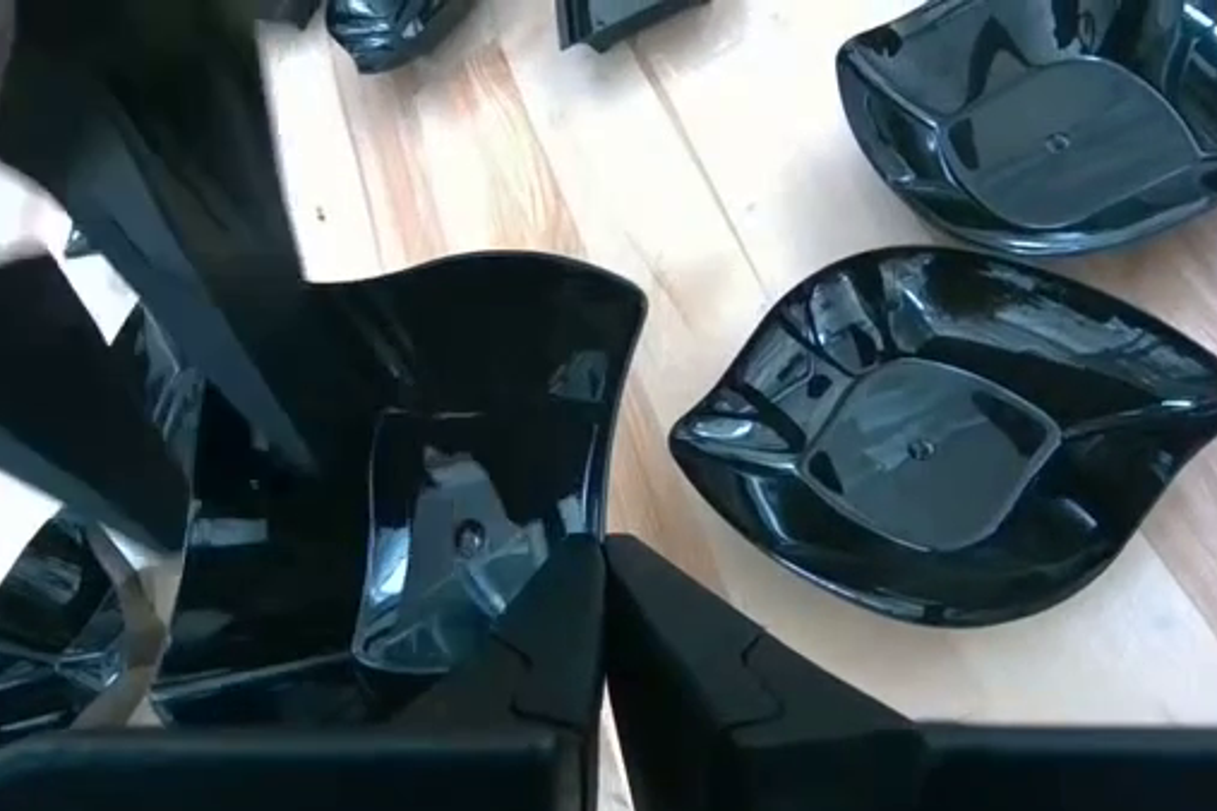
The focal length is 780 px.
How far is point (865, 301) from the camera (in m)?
0.174
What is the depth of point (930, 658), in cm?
17.5
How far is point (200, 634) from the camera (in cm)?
14.7
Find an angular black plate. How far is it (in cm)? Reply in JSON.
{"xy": [946, 430], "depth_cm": 17.4}
